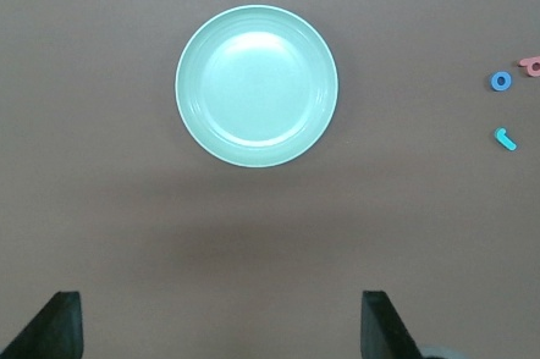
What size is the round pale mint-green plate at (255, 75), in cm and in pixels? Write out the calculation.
Physical span ≈ 19.7 cm
Opposite edges: (257, 5), (257, 166)
Span in the image = 166 - 5 = 161 px
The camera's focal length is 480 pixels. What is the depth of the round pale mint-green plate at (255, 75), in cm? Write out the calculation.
Distance from the camera = focal length × physical span / span in the image = 480 × 19.7 / 161 = 58.7 cm
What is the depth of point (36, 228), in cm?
62.6
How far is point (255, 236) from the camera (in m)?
0.627
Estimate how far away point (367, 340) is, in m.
0.142
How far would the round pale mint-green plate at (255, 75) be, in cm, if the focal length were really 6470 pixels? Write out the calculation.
Distance from the camera = focal length × physical span / span in the image = 6470 × 19.7 / 161 = 791.7 cm
